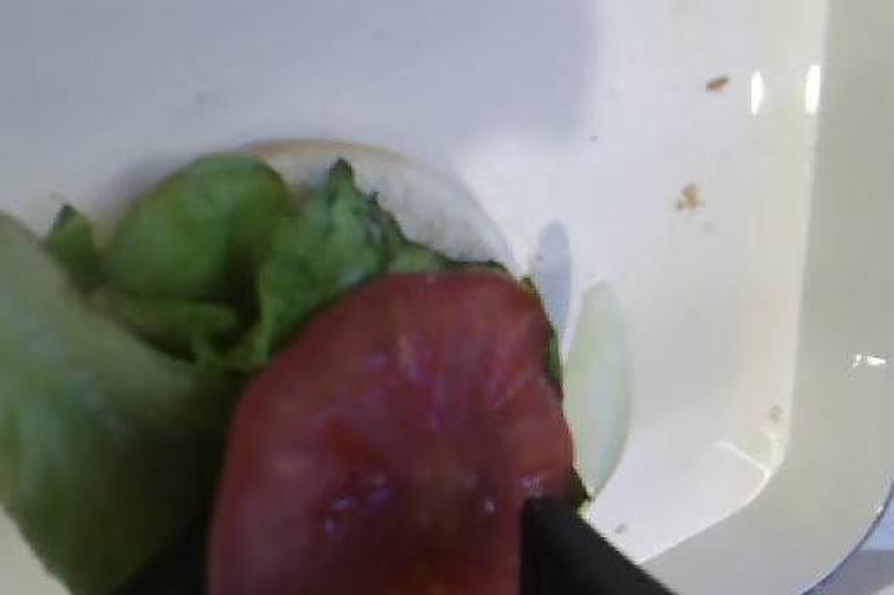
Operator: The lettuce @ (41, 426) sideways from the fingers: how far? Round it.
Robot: In the left-right direction, the lettuce @ (41, 426) is displaced from the claw by 4 centimetres to the left.
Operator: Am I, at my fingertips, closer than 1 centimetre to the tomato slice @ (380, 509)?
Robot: no
